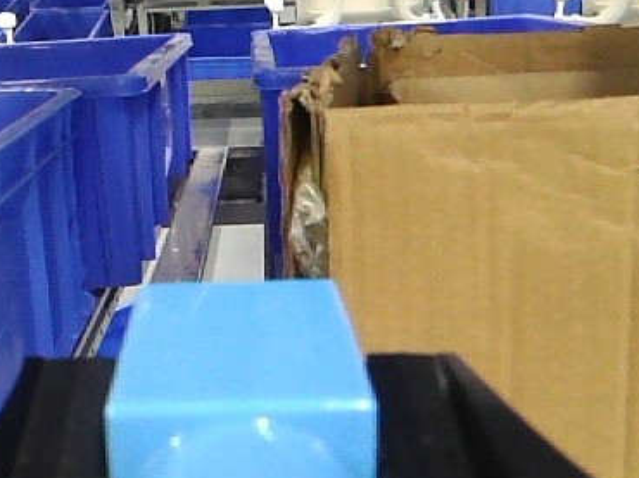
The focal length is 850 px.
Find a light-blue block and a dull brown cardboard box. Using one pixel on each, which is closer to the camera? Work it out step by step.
Light-blue block: at (242, 416), depth ≈ 8.9 cm
Dull brown cardboard box: at (591, 247), depth ≈ 30.1 cm
Depths: 8.9 < 30.1
Answer: light-blue block
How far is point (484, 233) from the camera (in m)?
0.30
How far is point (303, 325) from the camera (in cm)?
10.4
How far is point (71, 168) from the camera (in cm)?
56.2
